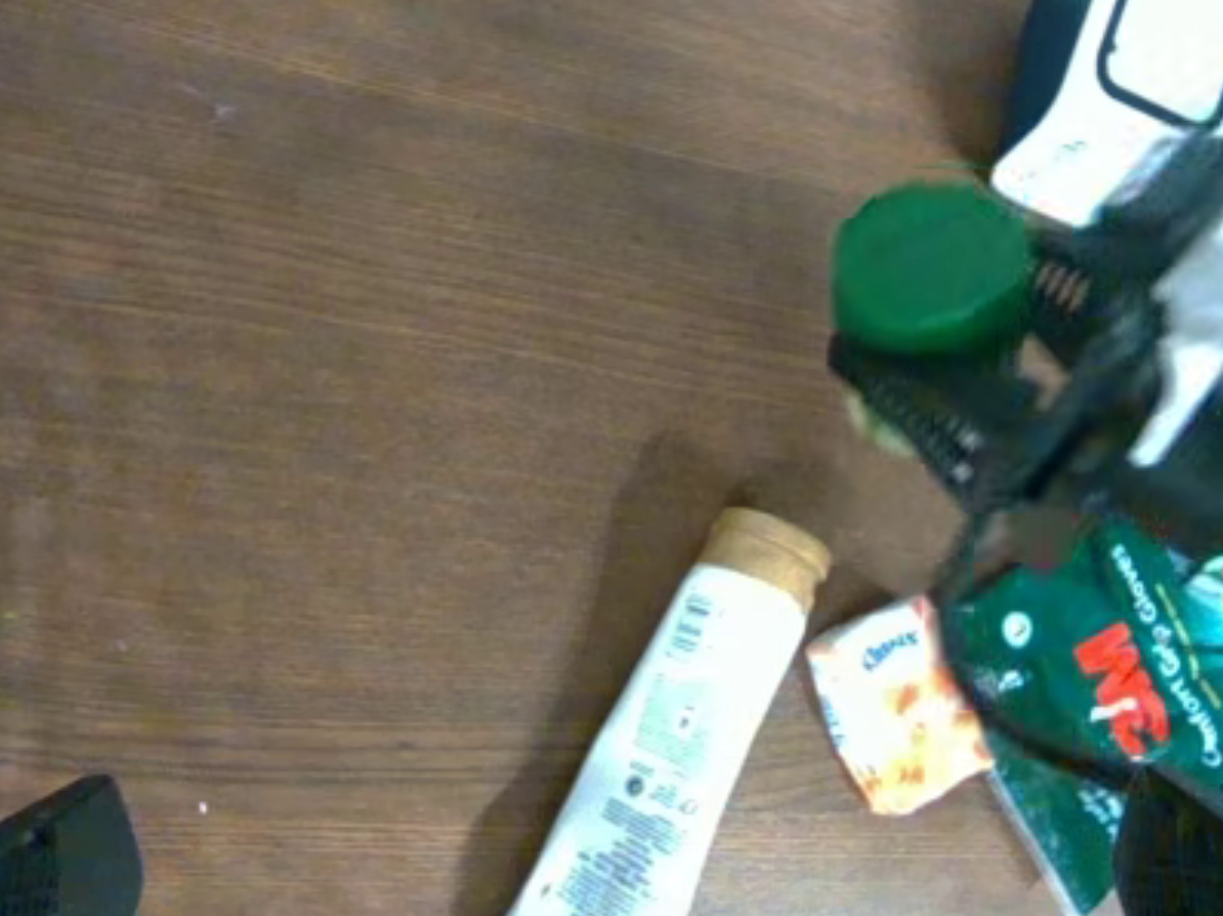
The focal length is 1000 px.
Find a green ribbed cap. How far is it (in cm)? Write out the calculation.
Position in the image: (935, 268)
Edges: (831, 268), (1034, 268)
Size in pixels = 1034 - 831 = 203 px
Real size: about 6.6 cm
Distance from the camera = focal length * real size / size in pixels = 1000 * 6.6 / 203 = 32.5 cm
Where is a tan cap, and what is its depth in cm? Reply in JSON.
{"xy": [769, 554], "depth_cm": 37.0}
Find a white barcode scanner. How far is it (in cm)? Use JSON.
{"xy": [1144, 50], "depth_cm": 43.3}
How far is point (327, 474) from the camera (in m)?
0.370
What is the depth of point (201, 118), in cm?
37.6
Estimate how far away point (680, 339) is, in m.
0.423
